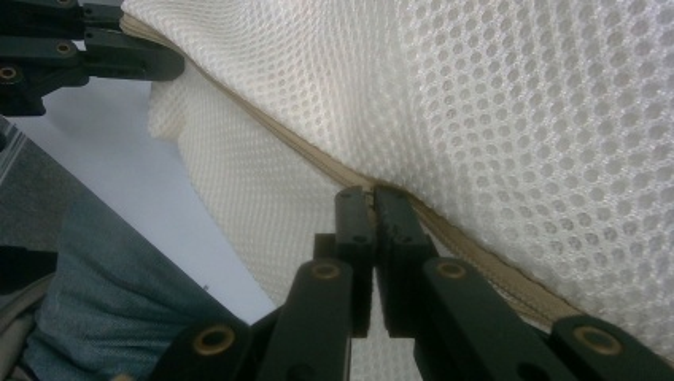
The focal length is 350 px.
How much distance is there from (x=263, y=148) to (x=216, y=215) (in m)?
0.05

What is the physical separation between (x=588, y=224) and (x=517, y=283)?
20 millimetres

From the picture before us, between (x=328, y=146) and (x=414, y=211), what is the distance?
0.04 m

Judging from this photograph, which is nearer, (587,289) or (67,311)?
(587,289)

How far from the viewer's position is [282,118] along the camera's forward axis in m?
0.12

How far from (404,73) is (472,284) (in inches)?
2.14

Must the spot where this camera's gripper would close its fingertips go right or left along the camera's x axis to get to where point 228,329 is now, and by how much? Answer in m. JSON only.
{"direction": "left", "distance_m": 0.027}

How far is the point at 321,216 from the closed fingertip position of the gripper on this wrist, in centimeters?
2.8

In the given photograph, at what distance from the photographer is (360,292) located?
7.7cm

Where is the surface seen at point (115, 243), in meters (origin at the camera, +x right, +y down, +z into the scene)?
(-0.190, 0.046, 0.295)

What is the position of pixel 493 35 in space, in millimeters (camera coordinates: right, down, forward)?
(35, -35, 77)

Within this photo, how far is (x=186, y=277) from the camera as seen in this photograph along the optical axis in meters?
0.22

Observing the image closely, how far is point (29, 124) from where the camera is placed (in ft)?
0.84

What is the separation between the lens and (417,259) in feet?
0.24

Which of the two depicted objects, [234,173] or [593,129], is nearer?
[593,129]

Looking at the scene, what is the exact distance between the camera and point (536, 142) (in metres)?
0.07

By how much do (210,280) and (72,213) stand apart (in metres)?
0.19

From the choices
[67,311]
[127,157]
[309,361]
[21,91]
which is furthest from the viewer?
[67,311]

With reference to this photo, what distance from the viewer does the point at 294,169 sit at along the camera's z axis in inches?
5.43

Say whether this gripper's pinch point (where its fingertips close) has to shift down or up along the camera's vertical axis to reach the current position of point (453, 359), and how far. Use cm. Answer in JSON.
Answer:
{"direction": "down", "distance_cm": 2.1}

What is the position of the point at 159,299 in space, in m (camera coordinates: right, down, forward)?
(-0.151, 0.093, 0.293)

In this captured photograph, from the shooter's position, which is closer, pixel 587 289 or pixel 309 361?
pixel 309 361

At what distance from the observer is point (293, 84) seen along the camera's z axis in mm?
138

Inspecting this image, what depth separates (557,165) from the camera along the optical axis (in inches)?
2.90

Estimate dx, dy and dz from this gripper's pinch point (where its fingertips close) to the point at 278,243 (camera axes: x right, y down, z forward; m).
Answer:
(-0.035, 0.018, 0.046)

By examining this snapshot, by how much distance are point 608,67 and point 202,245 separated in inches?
8.35

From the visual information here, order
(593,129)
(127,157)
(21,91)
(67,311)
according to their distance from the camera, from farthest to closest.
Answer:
(67,311) > (127,157) > (21,91) > (593,129)
